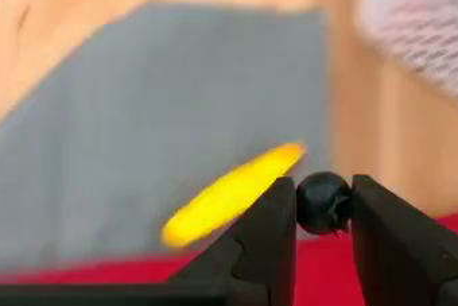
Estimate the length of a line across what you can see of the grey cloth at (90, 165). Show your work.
Physical span ≈ 8.9 cm
Endpoints: (46, 77), (136, 255)
Span in the image = √((136 - 46)² + (255 - 77)²) = 199 px
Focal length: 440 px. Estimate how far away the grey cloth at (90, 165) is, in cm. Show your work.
Depth = focal length · physical span / span in the image = 440 · 8.9 / 199 = 19.7 cm
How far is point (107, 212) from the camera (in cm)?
18.2
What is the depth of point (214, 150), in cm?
19.2
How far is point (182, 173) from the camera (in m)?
0.188
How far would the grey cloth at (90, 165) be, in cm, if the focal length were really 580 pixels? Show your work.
Depth = focal length · physical span / span in the image = 580 · 8.9 / 199 = 25.9 cm
